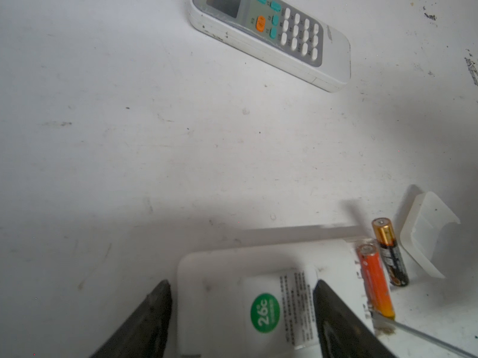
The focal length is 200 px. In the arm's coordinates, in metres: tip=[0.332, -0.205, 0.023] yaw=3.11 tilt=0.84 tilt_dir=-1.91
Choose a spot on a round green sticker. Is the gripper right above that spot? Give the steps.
Round green sticker: pixel (264, 313)
Going straight down, the gripper lands at: (238, 290)
Gap right in the image ≈ 0.012 m
Gap up in the image ≈ -0.009 m
Image right, in the arm's axes = (cos(yaw), sin(yaw)) = (cos(3.11), sin(3.11)) = (-1.000, 0.032)
Image up, in the arm's axes = (-sin(yaw), cos(yaw)) = (-0.032, -1.000)
Move = gap right · image right + gap up · image up = 0.012 · (-1.000, 0.032) + (-0.009) · (-0.032, -1.000) = (-0.012, 0.009) m
Goal = tip + move = (0.332, -0.205) + (-0.012, 0.009) = (0.320, -0.196) m
Distance to move = √((-0.012)² + 0.009²) = 0.015 m
Lined up (within 0.02 m)? 0.015 < 0.02, so yes
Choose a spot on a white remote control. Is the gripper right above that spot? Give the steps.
White remote control: pixel (264, 27)
Going straight down, the gripper lands at: (238, 290)
Gap right in the image ≈ 0.019 m
Gap up in the image ≈ 0.162 m
Image right, in the arm's axes = (cos(yaw), sin(yaw)) = (cos(3.11), sin(3.11)) = (-1.000, 0.032)
Image up, in the arm's axes = (-sin(yaw), cos(yaw)) = (-0.032, -1.000)
Move = gap right · image right + gap up · image up = 0.019 · (-1.000, 0.032) + 0.162 · (-0.032, -1.000) = (-0.024, -0.161) m
Goal = tip + move = (0.332, -0.205) + (-0.024, -0.161) = (0.308, -0.366) m
Distance to move = √((-0.024)² + (-0.161)²) = 0.163 m
Lined up (within 0.02 m)? 0.163 ≥ 0.02, so no
